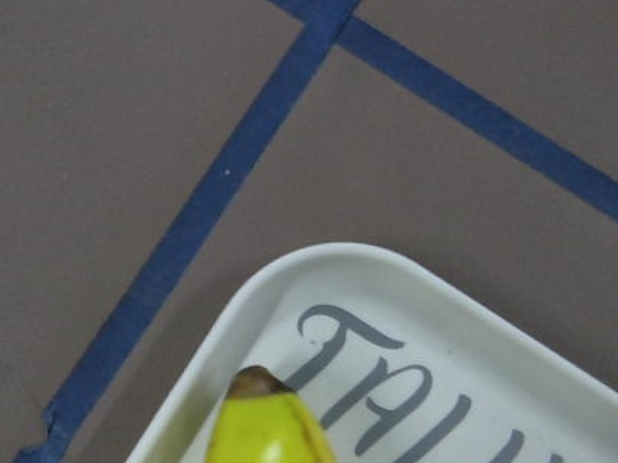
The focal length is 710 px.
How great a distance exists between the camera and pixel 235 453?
15.0 cm

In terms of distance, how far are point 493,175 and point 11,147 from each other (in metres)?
0.130

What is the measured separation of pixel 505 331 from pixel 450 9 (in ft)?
0.299

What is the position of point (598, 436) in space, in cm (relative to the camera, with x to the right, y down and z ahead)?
(7.5, 5.3, 18.8)

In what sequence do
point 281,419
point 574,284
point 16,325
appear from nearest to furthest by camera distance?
point 281,419
point 16,325
point 574,284

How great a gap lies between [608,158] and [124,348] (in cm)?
14.1

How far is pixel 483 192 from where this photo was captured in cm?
20.0

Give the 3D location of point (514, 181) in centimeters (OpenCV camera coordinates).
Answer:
(5.6, -1.3, 20.1)

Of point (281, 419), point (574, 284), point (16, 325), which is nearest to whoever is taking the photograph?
point (281, 419)

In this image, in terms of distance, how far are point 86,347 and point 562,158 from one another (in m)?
0.138

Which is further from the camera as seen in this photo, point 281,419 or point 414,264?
point 414,264

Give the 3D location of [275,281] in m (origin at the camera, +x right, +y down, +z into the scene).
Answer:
(-0.008, 0.012, 0.178)

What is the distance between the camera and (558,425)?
0.619 feet

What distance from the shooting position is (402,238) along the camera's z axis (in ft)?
0.639

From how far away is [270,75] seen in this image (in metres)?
0.199

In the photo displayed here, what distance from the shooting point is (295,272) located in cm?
18.1

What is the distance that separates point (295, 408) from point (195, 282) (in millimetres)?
48

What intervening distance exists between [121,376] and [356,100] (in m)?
0.097

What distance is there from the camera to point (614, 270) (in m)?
0.200

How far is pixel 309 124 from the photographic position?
7.77 inches

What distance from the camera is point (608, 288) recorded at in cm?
19.9

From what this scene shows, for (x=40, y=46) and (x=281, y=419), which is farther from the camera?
(x=40, y=46)

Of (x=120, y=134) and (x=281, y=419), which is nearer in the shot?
(x=281, y=419)
